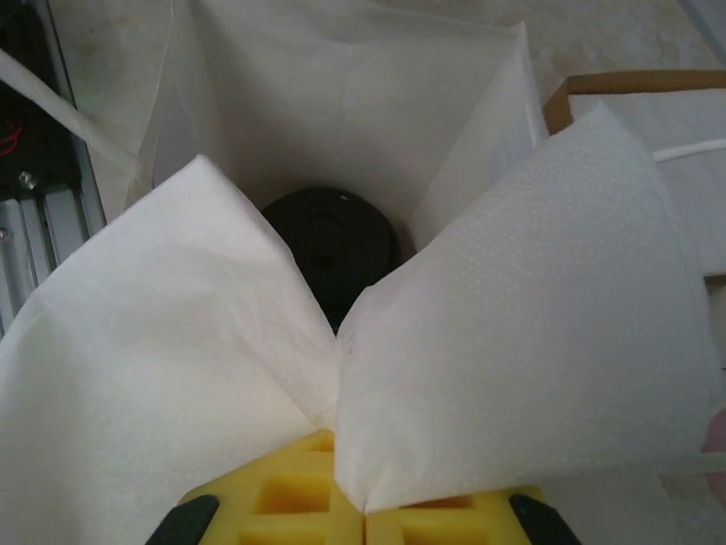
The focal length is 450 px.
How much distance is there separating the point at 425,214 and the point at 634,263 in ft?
0.65

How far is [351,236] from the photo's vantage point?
238 millimetres

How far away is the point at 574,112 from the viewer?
0.42m

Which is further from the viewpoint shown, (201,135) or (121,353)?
(201,135)

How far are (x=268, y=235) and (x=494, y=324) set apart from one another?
0.141ft

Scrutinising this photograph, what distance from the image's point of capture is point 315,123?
205mm

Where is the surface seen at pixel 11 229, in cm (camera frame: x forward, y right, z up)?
(36.6, -29.1, 3.9)

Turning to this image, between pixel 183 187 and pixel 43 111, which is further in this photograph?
pixel 43 111

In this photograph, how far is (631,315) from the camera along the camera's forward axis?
7.0 centimetres

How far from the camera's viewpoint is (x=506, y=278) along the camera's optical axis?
74 millimetres

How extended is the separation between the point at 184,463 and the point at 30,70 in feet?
1.48

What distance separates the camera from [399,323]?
75 millimetres

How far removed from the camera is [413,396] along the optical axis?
2.65 inches

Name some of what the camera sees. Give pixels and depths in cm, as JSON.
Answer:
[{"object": "black-lidded takeout coffee", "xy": [334, 243], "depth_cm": 23.4}, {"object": "white napkin", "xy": [511, 329], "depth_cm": 7.1}]

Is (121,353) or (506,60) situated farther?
(506,60)

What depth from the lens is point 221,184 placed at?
0.272 feet

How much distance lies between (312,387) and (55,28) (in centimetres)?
51.9

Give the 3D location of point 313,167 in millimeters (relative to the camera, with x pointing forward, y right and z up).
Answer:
(240, -27, 59)
